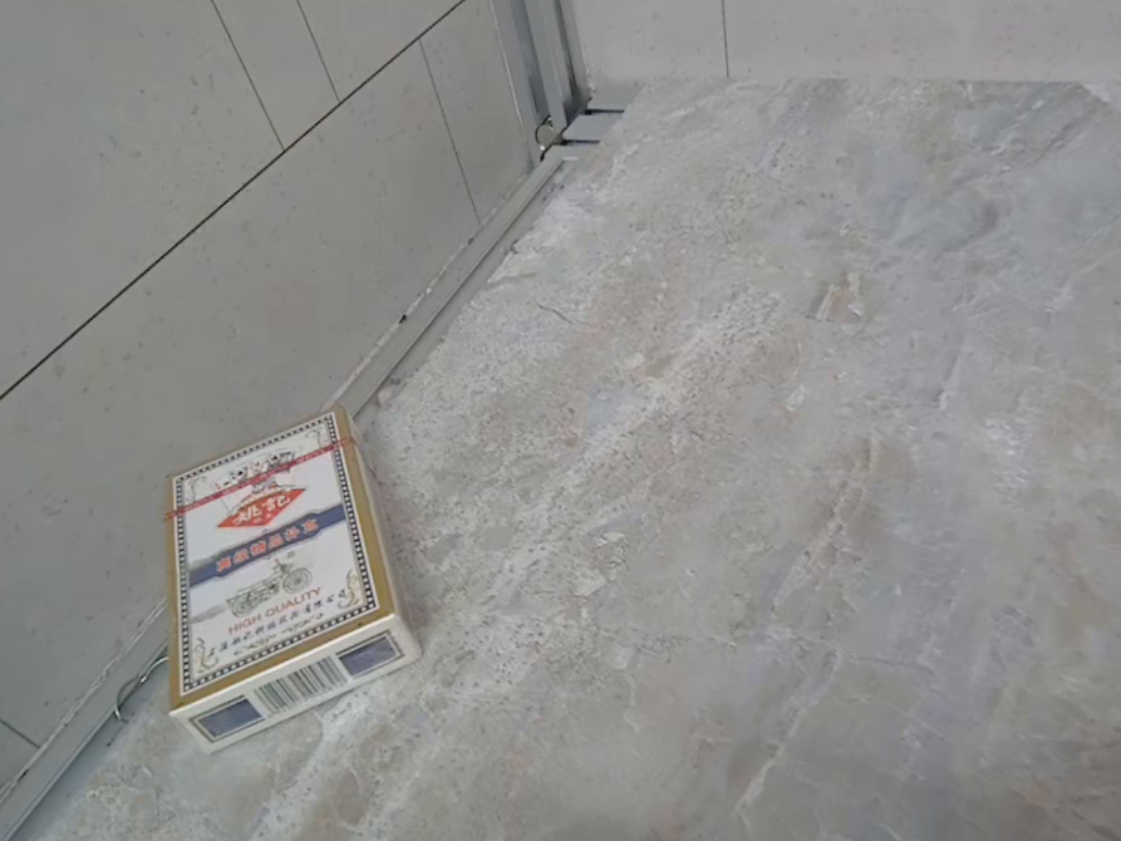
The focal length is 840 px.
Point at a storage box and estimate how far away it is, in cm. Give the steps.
Location: (286, 604)
Endpoints: (175, 621), (380, 534)
Size in pixels = sqrt((380 - 175)^2 + (621 - 534)^2) = 223 px
True size: about 5.7 cm
Depth = focal length * true size / size in pixels = 840 * 5.7 / 223 = 21.5 cm
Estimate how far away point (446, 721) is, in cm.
20.8
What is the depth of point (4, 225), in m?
0.247
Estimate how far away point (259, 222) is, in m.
0.323
